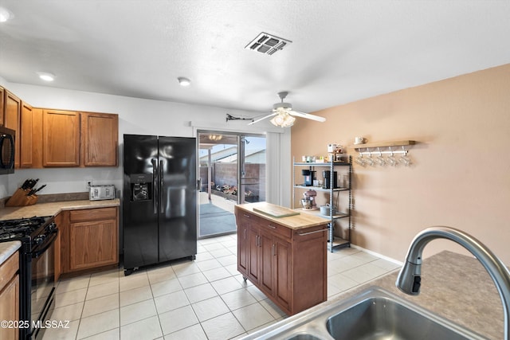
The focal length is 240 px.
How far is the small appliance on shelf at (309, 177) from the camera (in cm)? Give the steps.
Edges: (308, 169), (308, 186)
Physical span ≈ 33.3 cm
Span in the image = 186 − 169 = 17 px
Distance = focal length × physical span ÷ span in the image = 240 × 33.3 ÷ 17 = 470.1 cm
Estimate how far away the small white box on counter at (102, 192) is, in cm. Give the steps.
Edges: (89, 193), (115, 192)
Physical span ≈ 38.5 cm
Span in the image = √((115 − 89)² + (193 − 192)²) = 26 px
Distance = focal length × physical span ÷ span in the image = 240 × 38.5 ÷ 26 = 355.4 cm
